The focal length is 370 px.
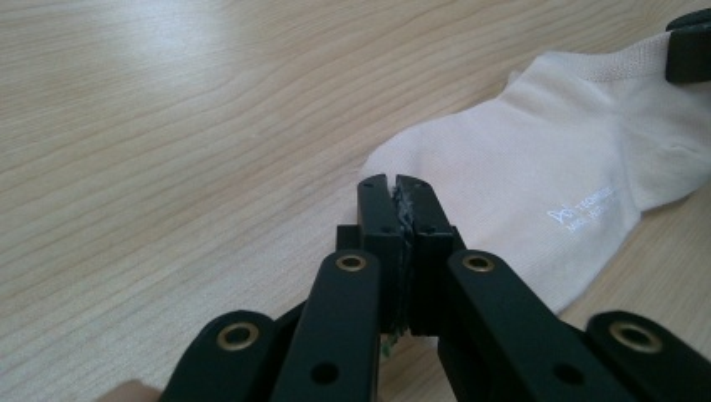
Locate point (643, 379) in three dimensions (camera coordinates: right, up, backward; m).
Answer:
(0.040, -0.025, -0.050)

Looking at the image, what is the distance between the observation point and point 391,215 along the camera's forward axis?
89 mm

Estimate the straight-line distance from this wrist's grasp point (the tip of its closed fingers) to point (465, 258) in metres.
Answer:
0.039

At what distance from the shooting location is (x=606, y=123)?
0.169 metres

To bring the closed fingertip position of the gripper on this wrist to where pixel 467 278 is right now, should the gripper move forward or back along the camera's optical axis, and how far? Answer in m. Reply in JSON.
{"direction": "back", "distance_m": 0.042}

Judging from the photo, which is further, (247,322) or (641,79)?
(641,79)

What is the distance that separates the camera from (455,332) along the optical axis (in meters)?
0.074

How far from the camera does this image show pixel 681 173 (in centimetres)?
16.8

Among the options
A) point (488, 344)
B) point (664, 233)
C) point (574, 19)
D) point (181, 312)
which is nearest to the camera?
point (488, 344)

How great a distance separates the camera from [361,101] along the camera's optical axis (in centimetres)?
17.5

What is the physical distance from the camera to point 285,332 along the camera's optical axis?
0.066 metres

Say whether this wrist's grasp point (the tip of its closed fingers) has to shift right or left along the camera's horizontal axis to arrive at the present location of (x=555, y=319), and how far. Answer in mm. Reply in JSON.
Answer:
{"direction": "right", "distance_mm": 22}

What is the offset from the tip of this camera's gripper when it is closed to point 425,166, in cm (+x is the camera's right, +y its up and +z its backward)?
(1.7, 1.5, -2.9)

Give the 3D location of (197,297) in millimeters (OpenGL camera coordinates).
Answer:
(-52, -32, -119)

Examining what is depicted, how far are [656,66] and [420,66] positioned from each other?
108mm

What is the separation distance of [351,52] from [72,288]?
0.157m

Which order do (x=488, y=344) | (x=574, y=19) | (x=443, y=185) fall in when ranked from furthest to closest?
(x=574, y=19) > (x=443, y=185) > (x=488, y=344)

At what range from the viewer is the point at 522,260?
0.389ft

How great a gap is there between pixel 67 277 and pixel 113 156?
0.157 ft

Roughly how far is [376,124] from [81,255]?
0.124m

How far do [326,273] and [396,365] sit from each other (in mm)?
64

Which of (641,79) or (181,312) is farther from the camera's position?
(641,79)

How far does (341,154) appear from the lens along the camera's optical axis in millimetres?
157

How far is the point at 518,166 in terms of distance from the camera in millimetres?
151

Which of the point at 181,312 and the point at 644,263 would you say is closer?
the point at 181,312

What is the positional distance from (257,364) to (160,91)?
145 mm

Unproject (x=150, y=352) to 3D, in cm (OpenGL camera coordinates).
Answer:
(-6.2, -4.6, -10.9)
